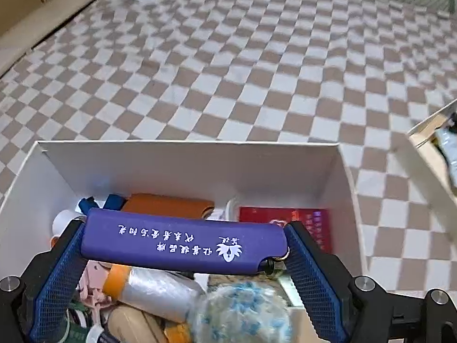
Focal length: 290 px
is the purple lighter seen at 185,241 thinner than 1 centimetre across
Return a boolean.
False
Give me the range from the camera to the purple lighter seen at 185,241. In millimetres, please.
103 millimetres.
